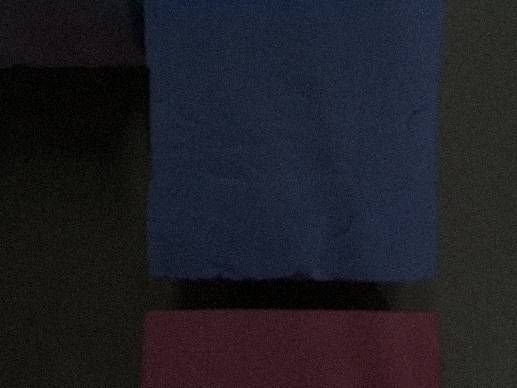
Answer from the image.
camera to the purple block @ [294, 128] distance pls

Roughly 0.125 m.

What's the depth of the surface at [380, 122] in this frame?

About 0.123 m from the camera.

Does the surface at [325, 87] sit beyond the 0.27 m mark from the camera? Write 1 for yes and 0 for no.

0

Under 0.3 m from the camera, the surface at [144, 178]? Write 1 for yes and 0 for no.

1

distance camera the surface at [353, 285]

Approximately 0.179 m.

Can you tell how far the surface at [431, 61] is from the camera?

The depth is 0.122 m.

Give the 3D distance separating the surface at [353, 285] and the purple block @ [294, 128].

It comes to 0.070 m.

